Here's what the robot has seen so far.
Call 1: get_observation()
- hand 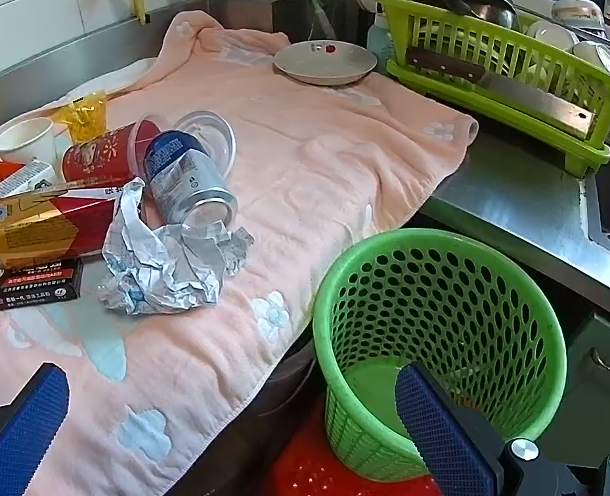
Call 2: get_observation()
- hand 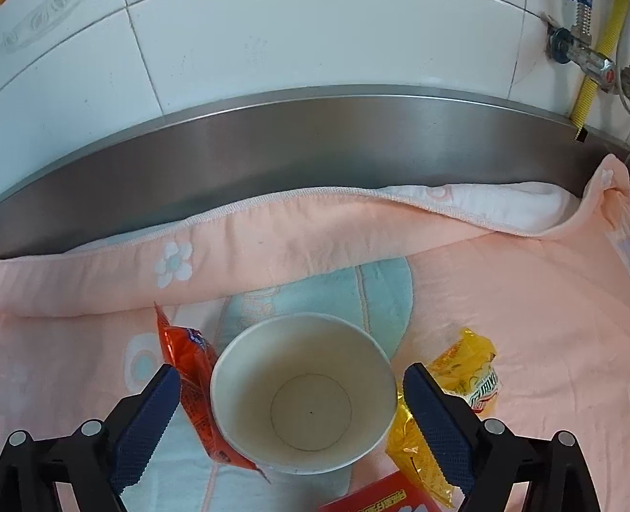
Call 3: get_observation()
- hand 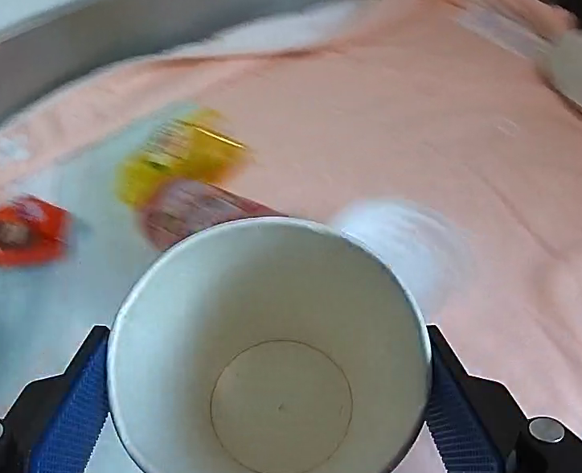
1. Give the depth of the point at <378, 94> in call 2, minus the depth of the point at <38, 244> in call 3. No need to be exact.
-14 cm
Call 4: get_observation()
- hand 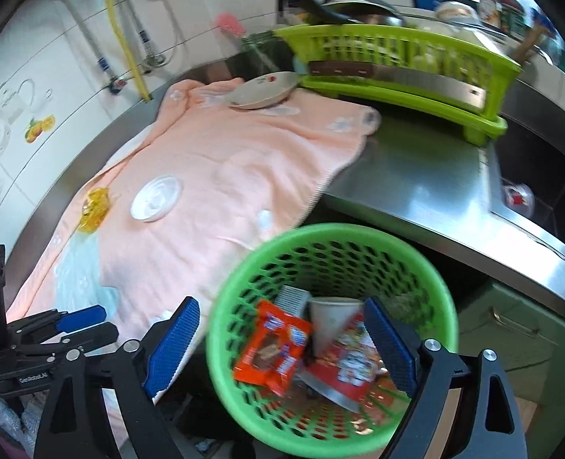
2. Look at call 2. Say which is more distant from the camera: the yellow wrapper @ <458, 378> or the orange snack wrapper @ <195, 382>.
The yellow wrapper
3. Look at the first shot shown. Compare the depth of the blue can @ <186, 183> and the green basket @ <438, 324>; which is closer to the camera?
The blue can
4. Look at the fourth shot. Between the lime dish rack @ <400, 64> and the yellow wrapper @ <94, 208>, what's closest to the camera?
The lime dish rack
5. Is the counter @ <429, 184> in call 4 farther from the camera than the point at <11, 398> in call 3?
No
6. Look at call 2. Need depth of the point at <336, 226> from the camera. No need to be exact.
Approx. 25 cm
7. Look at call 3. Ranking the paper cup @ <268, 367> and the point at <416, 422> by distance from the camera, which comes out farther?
The paper cup @ <268, 367>
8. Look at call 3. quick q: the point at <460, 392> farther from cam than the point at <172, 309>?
No
